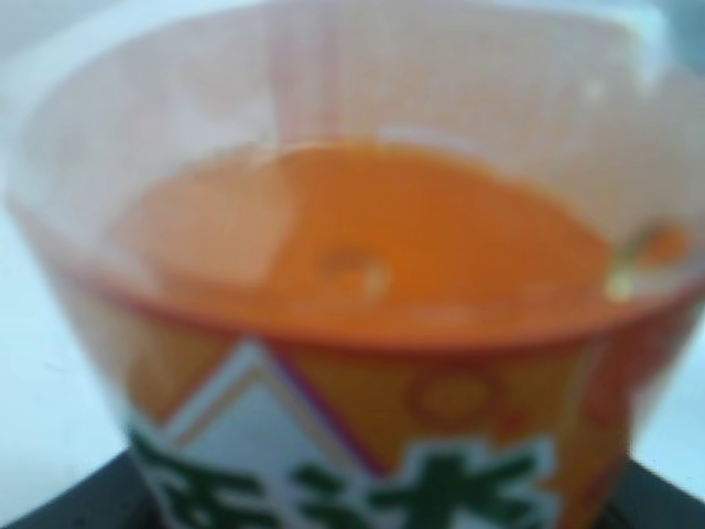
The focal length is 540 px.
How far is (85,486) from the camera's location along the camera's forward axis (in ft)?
0.25

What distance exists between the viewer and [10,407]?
0.637ft

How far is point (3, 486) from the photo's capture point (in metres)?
0.17

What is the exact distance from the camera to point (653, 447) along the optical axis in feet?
0.63

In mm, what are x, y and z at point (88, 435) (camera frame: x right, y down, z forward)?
(-90, 65, 186)

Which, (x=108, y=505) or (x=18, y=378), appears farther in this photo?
(x=18, y=378)

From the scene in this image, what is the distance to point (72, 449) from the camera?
183 millimetres

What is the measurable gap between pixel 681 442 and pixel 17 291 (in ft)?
0.88

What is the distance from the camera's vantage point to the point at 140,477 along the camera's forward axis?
7.8 centimetres

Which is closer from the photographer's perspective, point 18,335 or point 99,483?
point 99,483

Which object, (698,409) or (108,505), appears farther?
(698,409)

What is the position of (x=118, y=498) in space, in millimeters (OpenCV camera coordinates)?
(-31, 33, 73)

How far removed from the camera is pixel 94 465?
0.18 m

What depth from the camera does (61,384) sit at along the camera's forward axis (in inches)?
7.89

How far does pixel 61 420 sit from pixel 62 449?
0.01 metres

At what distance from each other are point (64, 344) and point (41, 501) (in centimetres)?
6.2
